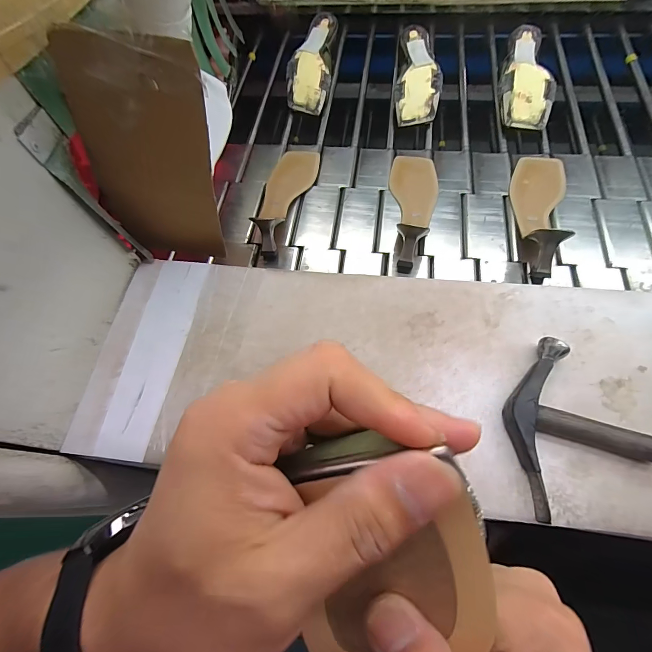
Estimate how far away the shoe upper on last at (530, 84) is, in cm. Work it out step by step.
Edge pixels: (533, 25), (521, 129)
True span ≈ 18.6 cm
Span in pixels = √((533 − 521)² + (129 − 25)²) = 105 px
Focal length ≈ 350 px
Distance from the camera = focal length × true span / span in pixels = 350 × 18.6 / 105 = 62.0 cm
